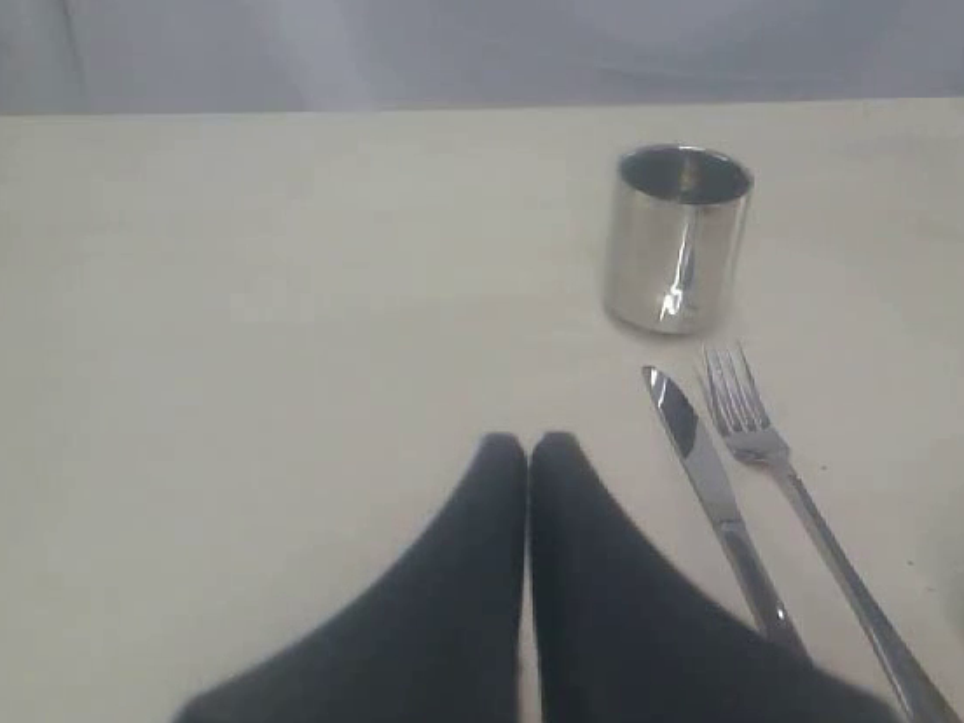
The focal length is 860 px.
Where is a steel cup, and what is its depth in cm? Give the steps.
Pixel: (678, 240)
Opposite edges: (662, 336), (689, 147)
Span in pixels = sqrt((689 - 662)^2 + (336 - 147)^2) = 191 px
True span ≈ 10.0 cm
Depth = focal length * true span / span in pixels = 860 * 10.0 / 191 = 45.0 cm
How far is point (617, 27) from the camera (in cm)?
80.6
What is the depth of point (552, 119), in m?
0.691
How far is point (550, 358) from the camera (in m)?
0.428
